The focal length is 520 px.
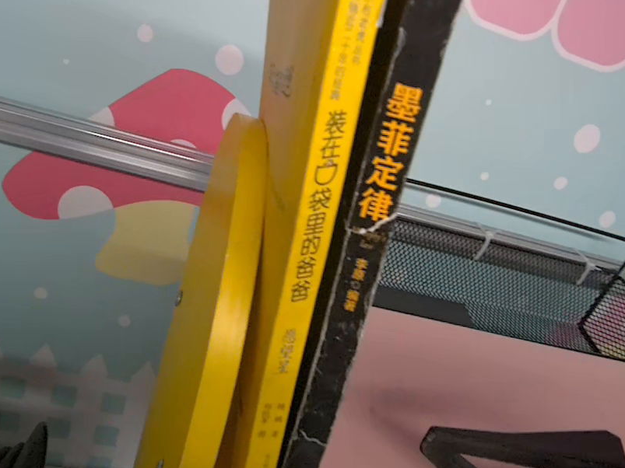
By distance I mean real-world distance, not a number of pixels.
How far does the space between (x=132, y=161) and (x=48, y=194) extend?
0.351 ft

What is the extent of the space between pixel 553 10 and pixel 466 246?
248 millimetres

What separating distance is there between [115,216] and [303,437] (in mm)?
428

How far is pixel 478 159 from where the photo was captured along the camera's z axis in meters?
0.61

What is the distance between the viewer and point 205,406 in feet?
0.60

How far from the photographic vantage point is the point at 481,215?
0.62 m

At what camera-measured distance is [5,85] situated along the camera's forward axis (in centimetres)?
47.2

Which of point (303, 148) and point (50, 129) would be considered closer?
point (303, 148)

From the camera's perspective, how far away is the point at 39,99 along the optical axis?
484 millimetres

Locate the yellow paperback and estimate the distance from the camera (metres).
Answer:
(303, 240), 0.160 metres

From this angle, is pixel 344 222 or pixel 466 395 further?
pixel 466 395

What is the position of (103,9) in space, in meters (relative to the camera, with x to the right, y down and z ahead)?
(-0.194, -0.195, 0.462)

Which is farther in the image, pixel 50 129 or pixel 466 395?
pixel 50 129

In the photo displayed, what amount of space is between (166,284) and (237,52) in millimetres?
260

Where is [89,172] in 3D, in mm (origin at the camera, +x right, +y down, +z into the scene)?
(-234, -60, 525)

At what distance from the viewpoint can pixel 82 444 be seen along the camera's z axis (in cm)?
67.6

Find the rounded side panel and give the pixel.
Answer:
[218, 281]

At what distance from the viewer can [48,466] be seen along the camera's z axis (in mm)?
670

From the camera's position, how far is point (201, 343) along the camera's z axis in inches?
7.61
